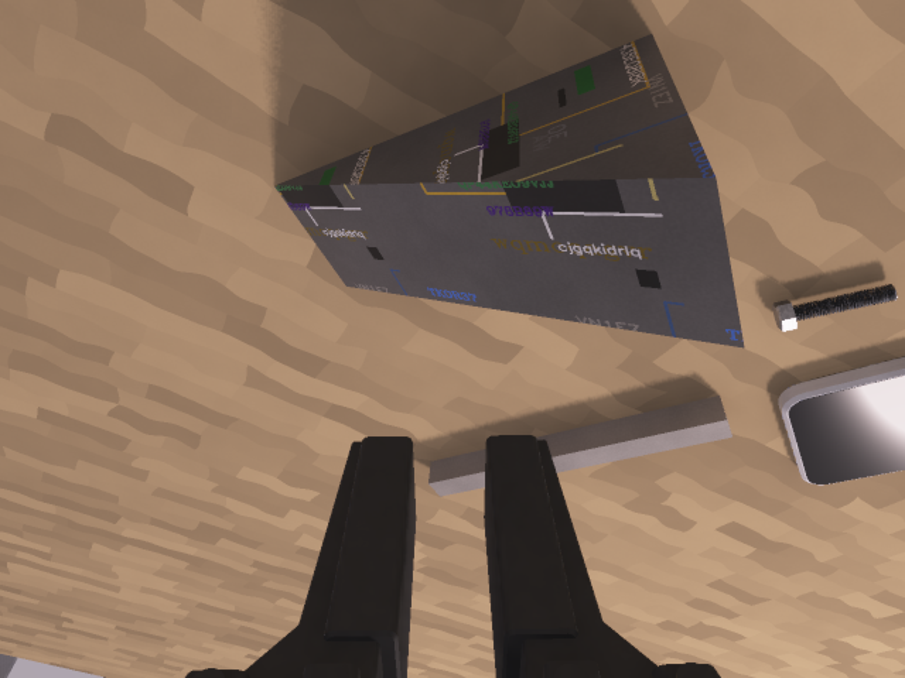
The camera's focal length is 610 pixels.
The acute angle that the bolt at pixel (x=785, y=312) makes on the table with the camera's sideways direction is 23 degrees.
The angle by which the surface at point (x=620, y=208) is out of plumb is 59 degrees.
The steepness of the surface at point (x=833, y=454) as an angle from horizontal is 0 degrees.
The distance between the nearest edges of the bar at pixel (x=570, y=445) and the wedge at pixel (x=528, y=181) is 10.6 centimetres.
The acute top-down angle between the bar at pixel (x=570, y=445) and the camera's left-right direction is 27 degrees.
